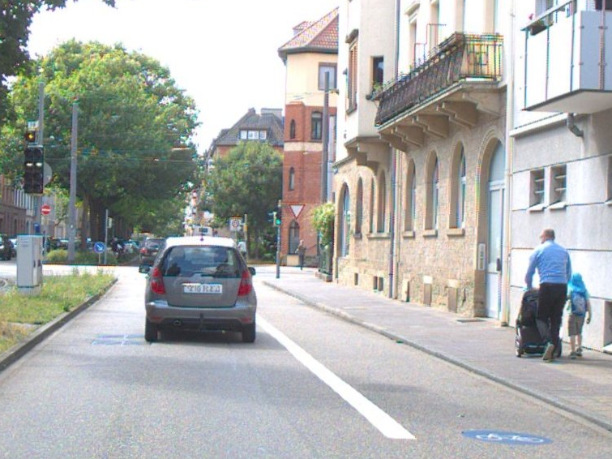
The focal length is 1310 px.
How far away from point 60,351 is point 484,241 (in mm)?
12693

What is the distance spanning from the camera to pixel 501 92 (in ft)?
86.7

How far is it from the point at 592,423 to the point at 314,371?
453cm

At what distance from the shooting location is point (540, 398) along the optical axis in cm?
1395

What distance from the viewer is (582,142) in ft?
69.6

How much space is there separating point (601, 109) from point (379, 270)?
69.4 ft

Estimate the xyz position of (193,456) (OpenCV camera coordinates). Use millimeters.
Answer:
(-781, 1495, 9027)

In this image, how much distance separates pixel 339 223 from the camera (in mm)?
52031

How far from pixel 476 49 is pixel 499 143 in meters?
2.07

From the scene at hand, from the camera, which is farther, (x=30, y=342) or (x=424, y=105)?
(x=424, y=105)

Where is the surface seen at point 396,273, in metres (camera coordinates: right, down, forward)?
(2.59, 1.20, 37.79)

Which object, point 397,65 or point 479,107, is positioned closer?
point 479,107

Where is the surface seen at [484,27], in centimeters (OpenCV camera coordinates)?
(377, -405, 2798)

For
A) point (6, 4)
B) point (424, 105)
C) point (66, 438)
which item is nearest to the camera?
point (66, 438)

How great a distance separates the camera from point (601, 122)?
20372 millimetres

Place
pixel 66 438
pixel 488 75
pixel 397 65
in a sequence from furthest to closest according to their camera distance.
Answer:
pixel 397 65 → pixel 488 75 → pixel 66 438

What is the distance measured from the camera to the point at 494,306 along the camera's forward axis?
27.6m

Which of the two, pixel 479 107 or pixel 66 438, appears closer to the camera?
pixel 66 438

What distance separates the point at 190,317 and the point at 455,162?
12768 millimetres

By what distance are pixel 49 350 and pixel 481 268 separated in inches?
501

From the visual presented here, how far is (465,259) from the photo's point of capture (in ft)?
96.4

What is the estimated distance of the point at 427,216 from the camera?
3404cm

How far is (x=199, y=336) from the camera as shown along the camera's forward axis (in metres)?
21.3
